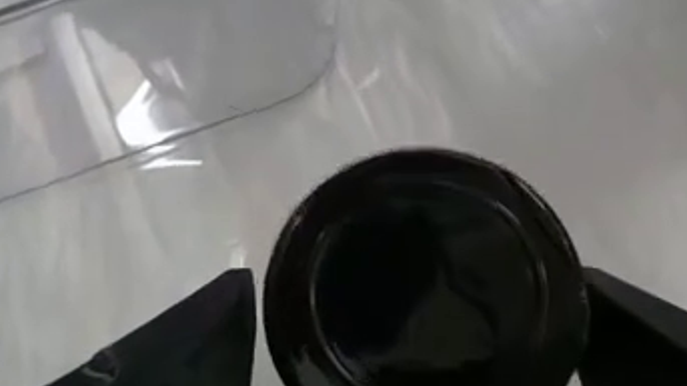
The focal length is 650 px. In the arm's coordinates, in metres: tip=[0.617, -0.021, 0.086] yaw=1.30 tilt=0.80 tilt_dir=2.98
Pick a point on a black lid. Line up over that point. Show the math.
Black lid: at (429, 303)
Spot straight below the gripper: (428, 305)
Error right in the image ≈ 0.001 m
Error up in the image ≈ -0.006 m
Image right, in the arm's axes = (cos(yaw), sin(yaw)) = (cos(1.30), sin(1.30)) = (0.267, 0.964)
Image up, in the arm's axes = (-sin(yaw), cos(yaw)) = (-0.964, 0.267)
Move = error right × image right + error up × image up = 0.001 × (0.267, 0.964) + (-0.006) × (-0.964, 0.267) = (0.006, -0.001) m
Target = tip + move = (0.617, -0.021) + (0.006, -0.001) = (0.623, -0.022) m
Distance to move = √(0.006² + (-0.001)²) = 0.006 m
Lined up before moving (within 0.02 m)? 0.006 < 0.02, so yes
